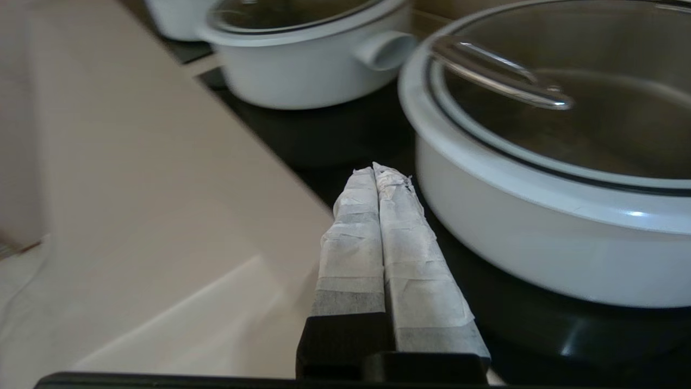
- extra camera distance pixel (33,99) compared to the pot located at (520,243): 47.6 centimeters.
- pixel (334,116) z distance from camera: 49.1 centimeters.
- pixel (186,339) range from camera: 28.2 centimeters.
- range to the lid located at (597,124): 32.9 centimeters.
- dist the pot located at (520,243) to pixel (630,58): 22.2 centimeters.
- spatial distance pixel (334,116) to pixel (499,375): 37.1 centimeters.
